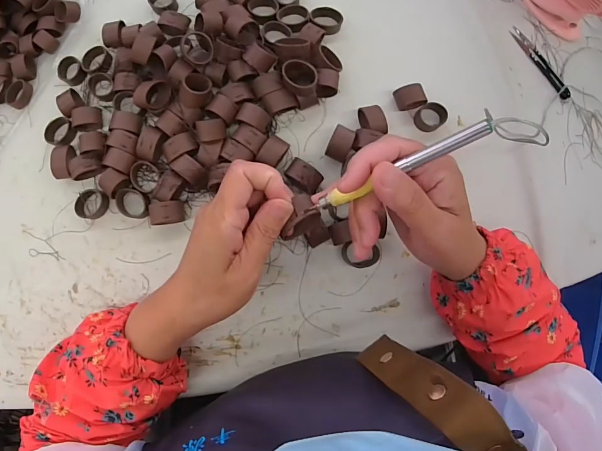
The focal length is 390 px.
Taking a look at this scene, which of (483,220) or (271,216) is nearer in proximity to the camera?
(271,216)

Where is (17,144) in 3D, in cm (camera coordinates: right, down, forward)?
(-29.5, -9.6, 32.6)

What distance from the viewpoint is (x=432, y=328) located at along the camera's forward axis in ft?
1.180

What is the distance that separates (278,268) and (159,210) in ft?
0.388

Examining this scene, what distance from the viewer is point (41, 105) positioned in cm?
32.9

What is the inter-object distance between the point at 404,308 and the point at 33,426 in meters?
0.358

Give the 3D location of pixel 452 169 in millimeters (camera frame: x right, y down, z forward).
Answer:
(99, -36, 234)

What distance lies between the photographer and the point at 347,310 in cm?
35.2

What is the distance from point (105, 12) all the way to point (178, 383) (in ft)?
1.275

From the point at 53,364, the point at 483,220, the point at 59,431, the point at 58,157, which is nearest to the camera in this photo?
the point at 59,431

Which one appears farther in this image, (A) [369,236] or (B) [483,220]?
(B) [483,220]

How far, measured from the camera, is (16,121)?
1.065 ft

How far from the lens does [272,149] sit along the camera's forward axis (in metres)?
0.327

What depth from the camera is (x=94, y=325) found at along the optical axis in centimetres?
28.1

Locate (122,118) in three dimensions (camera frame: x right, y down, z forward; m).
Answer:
(-0.158, -0.102, 0.319)

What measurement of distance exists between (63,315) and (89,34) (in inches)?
11.98

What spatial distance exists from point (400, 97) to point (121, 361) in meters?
0.334

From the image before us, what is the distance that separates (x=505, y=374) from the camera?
0.319 m

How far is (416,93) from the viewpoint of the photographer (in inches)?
13.57

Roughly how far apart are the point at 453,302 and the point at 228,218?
0.202 metres

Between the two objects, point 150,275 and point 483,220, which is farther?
point 483,220

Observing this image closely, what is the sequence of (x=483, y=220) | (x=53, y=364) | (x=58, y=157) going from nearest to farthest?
(x=53, y=364) < (x=58, y=157) < (x=483, y=220)

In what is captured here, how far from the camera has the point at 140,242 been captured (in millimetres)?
336
